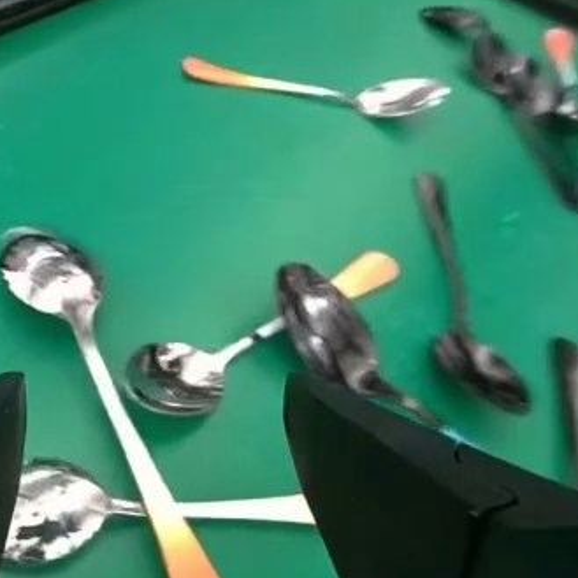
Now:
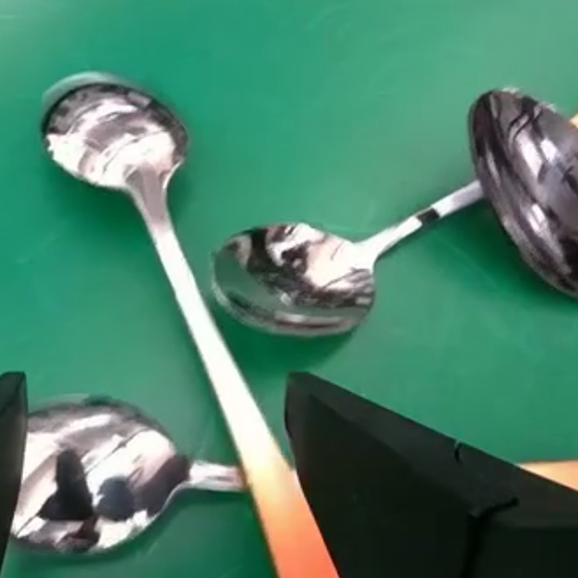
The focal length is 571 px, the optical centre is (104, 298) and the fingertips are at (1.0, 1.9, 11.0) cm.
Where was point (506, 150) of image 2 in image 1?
[296, 301]
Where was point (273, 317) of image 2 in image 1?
[161, 404]
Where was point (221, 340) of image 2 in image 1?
[129, 419]
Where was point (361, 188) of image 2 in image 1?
[211, 317]
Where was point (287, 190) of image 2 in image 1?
[167, 318]
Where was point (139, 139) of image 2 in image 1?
[68, 279]
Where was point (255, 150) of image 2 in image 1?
[146, 289]
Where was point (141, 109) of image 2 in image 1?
[66, 255]
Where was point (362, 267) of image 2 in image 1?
[216, 371]
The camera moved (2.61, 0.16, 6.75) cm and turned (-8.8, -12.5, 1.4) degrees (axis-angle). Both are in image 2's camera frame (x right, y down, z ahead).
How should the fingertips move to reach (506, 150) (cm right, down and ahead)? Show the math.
In image 1: (296, 301)
Lens distortion: too large to triangulate
Estimated depth: about 13.8 cm
Right of the camera: about 9.9 cm
Down from the camera: about -3.6 cm
From the fingertips = (right, down, depth) - fingertips = (9.9, -3.6, 13.8) - (1.0, 1.9, 11.0) = (8.9, -5.5, 2.8) cm
Would closing now pinch that exact spot? no
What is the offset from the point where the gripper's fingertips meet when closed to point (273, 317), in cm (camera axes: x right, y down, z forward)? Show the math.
In image 1: (161, 404)
Lens distortion: small
With the camera's turn undone = (161, 404) rotated by (8.8, 12.5, -1.4) degrees = (291, 315)
Parallax in x = 291 - 273 = 18 px
Pixels from centre = 291 - 104 = 187 px
Depth = (focal length * move right - pixels from centre * move ahead) / parallax = (571 * 2.61 - 187 * 6.75) / 18 = (1490.31 - 1262.25) / 18 = 228.06 / 18 = 12.7 cm
Right of the camera = (x - centre x) * depth / focal length = (273 - 104) * 12.7 / 571 = 3.8 cm
Down from the camera = (y - centre y) * depth / focal length = (317 - 298) * 12.7 / 571 = 0.4 cm
From the fingertips = (right, down, depth) - fingertips = (3.8, 0.4, 12.7) - (1.0, 1.9, 11.0) = (2.8, -1.5, 1.7) cm
Would closing now pinch that exact spot? no
